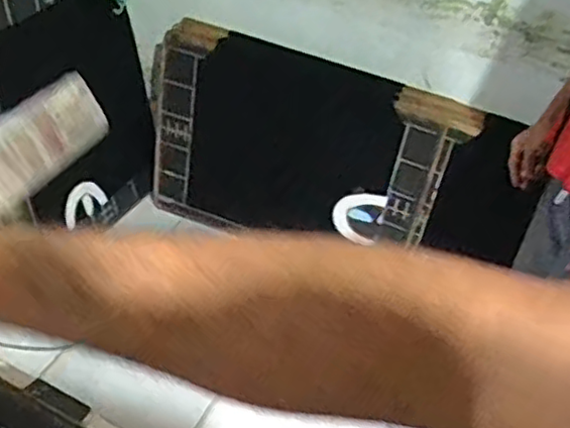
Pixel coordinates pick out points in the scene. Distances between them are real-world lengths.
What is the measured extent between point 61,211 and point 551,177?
53.28 inches

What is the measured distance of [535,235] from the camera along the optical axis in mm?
1325

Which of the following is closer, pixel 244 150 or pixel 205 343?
pixel 205 343

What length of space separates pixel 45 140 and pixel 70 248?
13.3 cm

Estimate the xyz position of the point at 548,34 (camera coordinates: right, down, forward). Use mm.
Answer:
(587, -400, 1587)

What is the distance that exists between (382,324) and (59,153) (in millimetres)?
227

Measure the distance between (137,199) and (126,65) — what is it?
421mm

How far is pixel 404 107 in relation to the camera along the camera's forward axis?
1.757 meters

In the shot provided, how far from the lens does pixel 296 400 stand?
0.312 meters

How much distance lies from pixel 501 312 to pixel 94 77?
1871 mm

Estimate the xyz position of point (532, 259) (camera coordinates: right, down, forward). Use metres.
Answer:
(0.483, 0.090, 1.388)

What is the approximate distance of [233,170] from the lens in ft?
6.737

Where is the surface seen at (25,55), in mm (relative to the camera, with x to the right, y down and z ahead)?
(-684, -419, 1806)

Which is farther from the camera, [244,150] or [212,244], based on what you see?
[244,150]

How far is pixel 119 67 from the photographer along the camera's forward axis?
6.574ft

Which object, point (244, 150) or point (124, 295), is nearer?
point (124, 295)

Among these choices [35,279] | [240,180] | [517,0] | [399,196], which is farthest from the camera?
[240,180]

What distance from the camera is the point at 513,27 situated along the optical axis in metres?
1.621

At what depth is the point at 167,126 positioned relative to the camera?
2056 millimetres

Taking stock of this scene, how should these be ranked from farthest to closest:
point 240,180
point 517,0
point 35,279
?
point 240,180 → point 517,0 → point 35,279

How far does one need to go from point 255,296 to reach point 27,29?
1.676m

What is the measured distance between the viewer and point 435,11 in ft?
5.431

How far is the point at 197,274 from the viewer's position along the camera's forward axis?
0.972 feet
